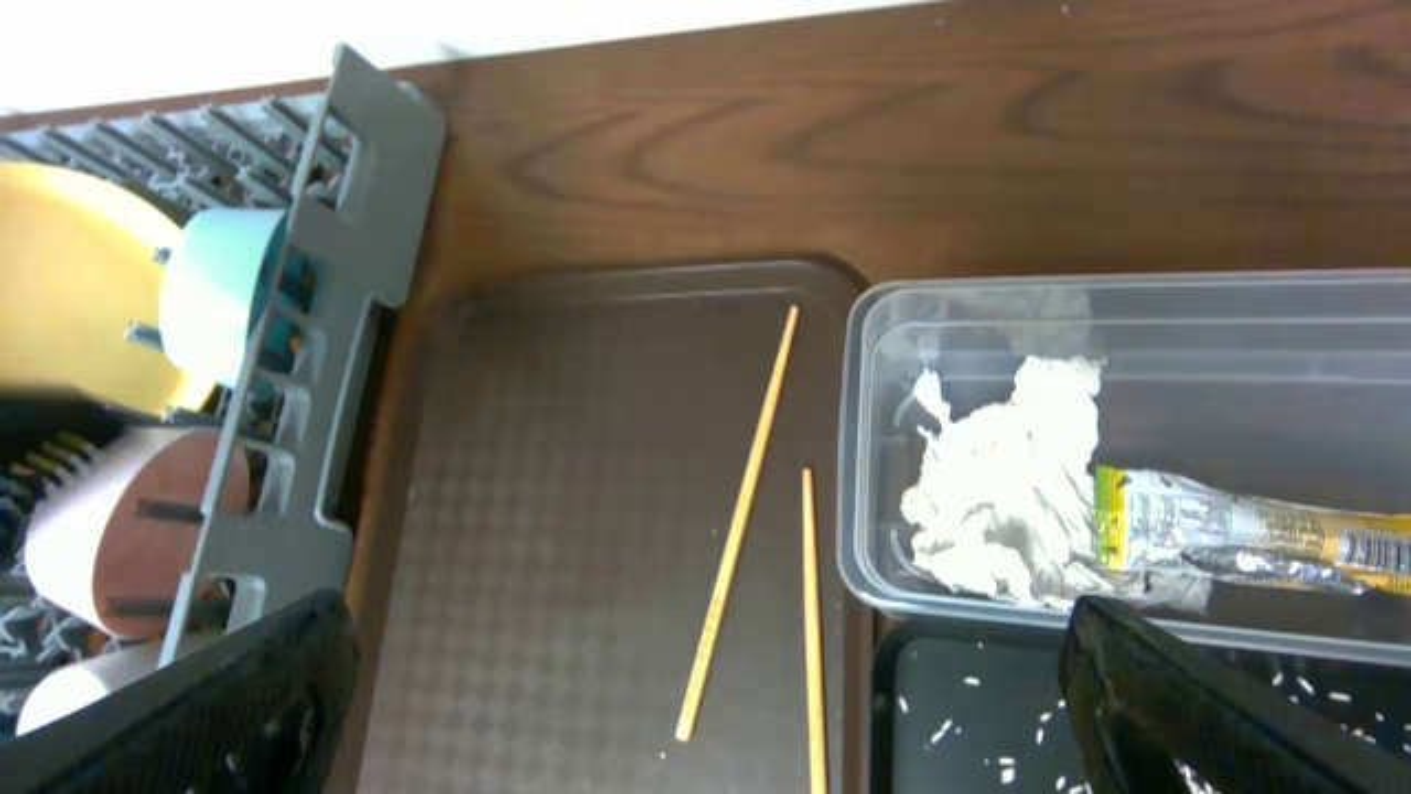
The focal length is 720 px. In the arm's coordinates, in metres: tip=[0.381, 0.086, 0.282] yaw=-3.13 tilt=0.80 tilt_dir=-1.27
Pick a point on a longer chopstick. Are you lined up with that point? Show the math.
Longer chopstick: pixel (785, 342)
Spot straight below the gripper: (861, 645)
Error right in the image ≈ -0.032 m
Error up in the image ≈ 0.162 m
Image right, in the arm's axes = (cos(yaw), sin(yaw)) = (cos(-3.13), sin(-3.13)) = (-1.000, -0.012)
Image up, in the arm's axes = (-sin(yaw), cos(yaw)) = (0.012, -1.000)
Move = error right × image right + error up × image up = -0.032 × (-1.000, -0.012) + 0.162 × (0.012, -1.000) = (0.034, -0.162) m
New position = tip + move = (0.381, 0.086) + (0.034, -0.162) = (0.415, -0.076) m
Length of the move = √(0.034² + (-0.162)²) = 0.166 m
Lined up (within 0.02 m)? 0.166 ≥ 0.02, so no
